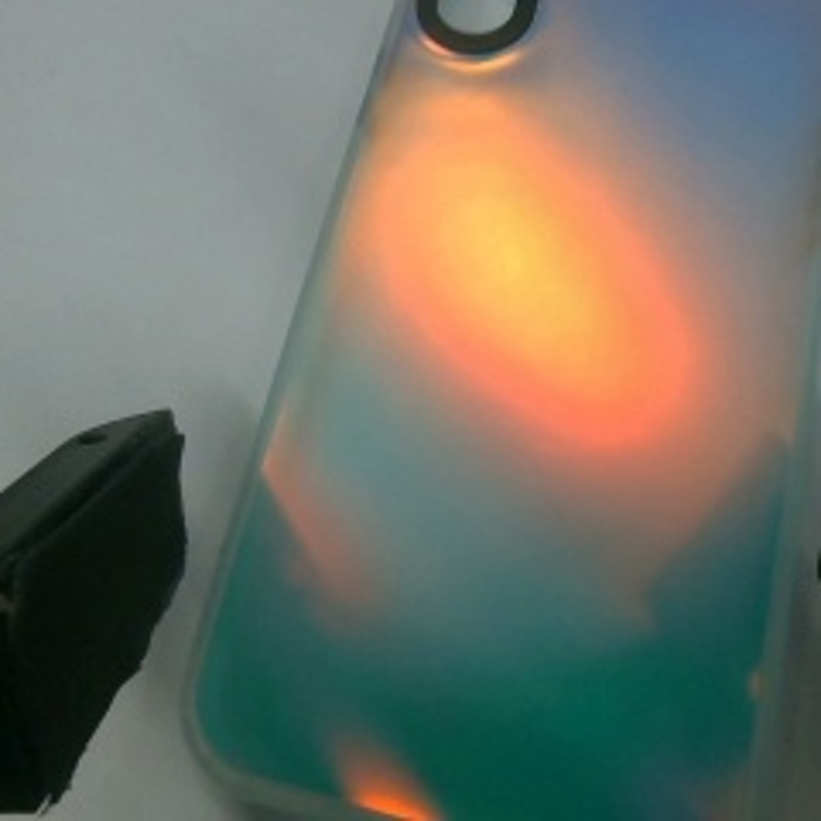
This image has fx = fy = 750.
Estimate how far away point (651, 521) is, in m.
0.11
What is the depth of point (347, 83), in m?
0.13
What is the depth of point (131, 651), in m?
0.08
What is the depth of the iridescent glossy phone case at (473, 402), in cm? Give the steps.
True size ~ 8.2 cm
Endpoints: (271, 383), (809, 434)
Apparent size = sqrt((809 - 271)**2 + (434 - 383)**2) = 540 px
Distance = focal length * true size / apparent size = 750 * 8.2 / 540 = 11.4 cm
